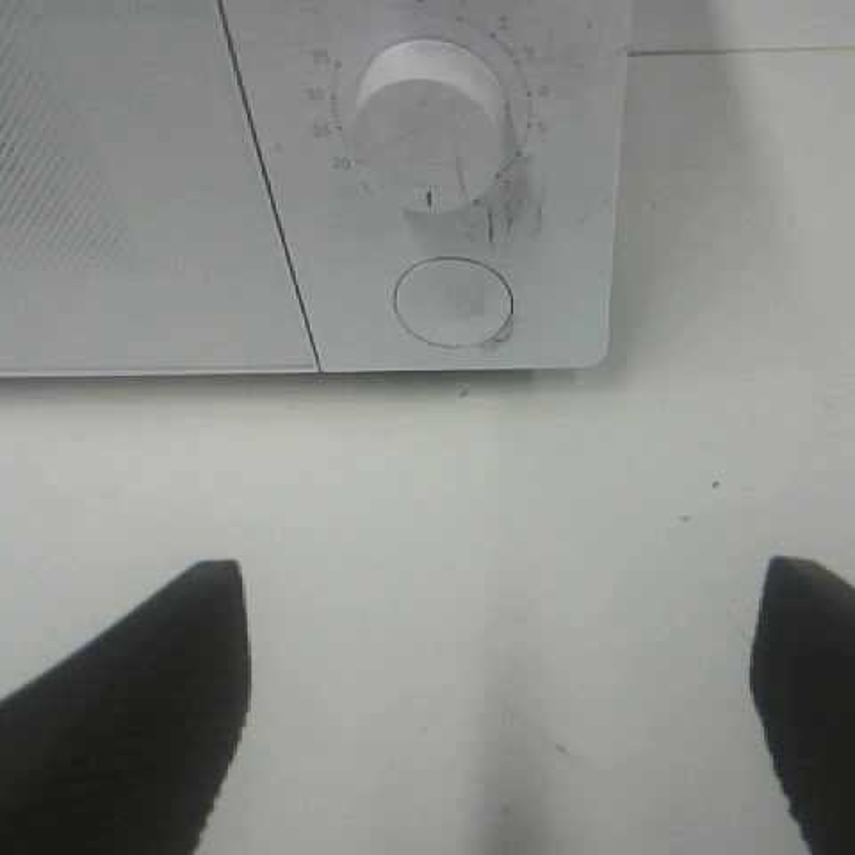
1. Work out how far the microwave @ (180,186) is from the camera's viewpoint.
Looks like 239 millimetres.
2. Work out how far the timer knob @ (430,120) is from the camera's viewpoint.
Looks like 205 millimetres.
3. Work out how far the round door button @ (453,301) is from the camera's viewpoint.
Looks like 262 millimetres.
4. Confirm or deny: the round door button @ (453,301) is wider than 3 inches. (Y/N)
N.
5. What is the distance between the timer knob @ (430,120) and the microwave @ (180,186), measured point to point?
Straight line: 77 millimetres.
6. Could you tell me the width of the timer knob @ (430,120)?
About 35 millimetres across.
